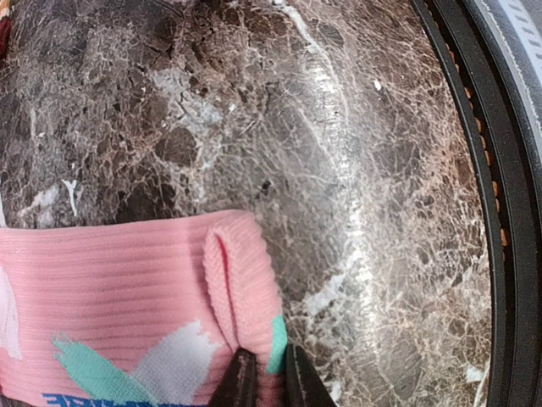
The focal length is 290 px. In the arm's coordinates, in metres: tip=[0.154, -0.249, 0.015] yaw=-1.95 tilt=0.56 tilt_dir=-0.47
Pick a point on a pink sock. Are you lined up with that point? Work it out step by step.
Pink sock: at (132, 314)
Going straight down, the gripper lands at: (269, 351)
Gap right in the picture ≈ -0.049 m
Gap up in the picture ≈ 0.015 m
Picture right, in the arm's axes = (cos(yaw), sin(yaw)) = (cos(-1.95), sin(-1.95)) = (-0.370, -0.929)
Picture up, in the arm's axes = (-sin(yaw), cos(yaw)) = (0.929, -0.370)
Move = gap right * picture right + gap up * picture up = -0.049 * (-0.370, -0.929) + 0.015 * (0.929, -0.370) = (0.032, 0.040) m
New position = tip + move = (0.154, -0.249) + (0.032, 0.040) = (0.186, -0.209) m
Distance to move = sqrt(0.032^2 + 0.040^2) = 0.051 m
Lined up (within 0.02 m)? 0.051 >= 0.02, so no
